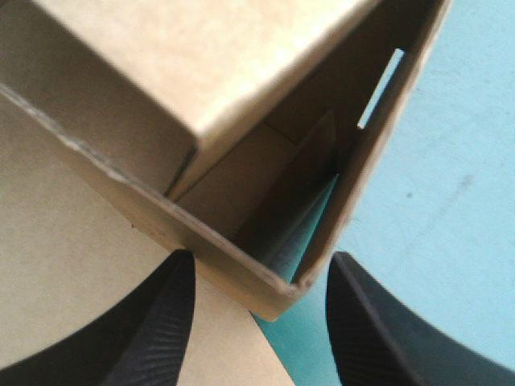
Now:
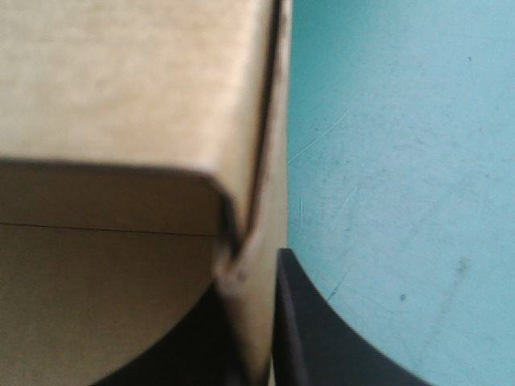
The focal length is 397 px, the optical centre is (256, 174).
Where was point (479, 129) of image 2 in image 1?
[510, 72]
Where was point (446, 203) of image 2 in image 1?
[466, 128]
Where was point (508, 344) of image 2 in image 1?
[489, 248]
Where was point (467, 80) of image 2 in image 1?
[511, 27]
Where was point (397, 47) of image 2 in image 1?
out of view
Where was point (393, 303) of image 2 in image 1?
[400, 198]
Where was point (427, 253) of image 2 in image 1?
[439, 165]
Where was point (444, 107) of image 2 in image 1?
[485, 46]
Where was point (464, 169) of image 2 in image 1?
[489, 103]
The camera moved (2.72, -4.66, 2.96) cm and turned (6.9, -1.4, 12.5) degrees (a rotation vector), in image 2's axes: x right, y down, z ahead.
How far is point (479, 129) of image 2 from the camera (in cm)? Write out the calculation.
In image 1: (510, 72)
Lens distortion: small
Corrected for the turn = (510, 72) rotated by (-6.9, 1.4, -12.5) degrees = (493, 68)
Disparity in y = 68 - 129 = -61 px
Pixels from centre = 68 - 174 = -106 px
Depth = (focal length · move down - pixels from centre · move ahead) / disparity = (397 · (-4.66) - (-106) · 2.96) / (-61) = (-1850.02 - (-313.76)) / (-61) = -1536.26 / (-61) = 25.2 cm
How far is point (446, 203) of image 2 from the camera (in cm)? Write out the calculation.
In image 1: (466, 128)
Lens distortion: small
Corrected for the turn = (466, 128) rotated by (-6.9, 1.4, -12.5) degrees = (466, 130)
Disparity in y = 130 - 203 = -73 px
Pixels from centre = 130 - 174 = -44 px
Depth = (focal length · move down - pixels from centre · move ahead) / disparity = (397 · (-4.66) - (-44) · 2.96) / (-73) = (-1850.02 - (-130.24)) / (-73) = -1719.78 / (-73) = 23.6 cm
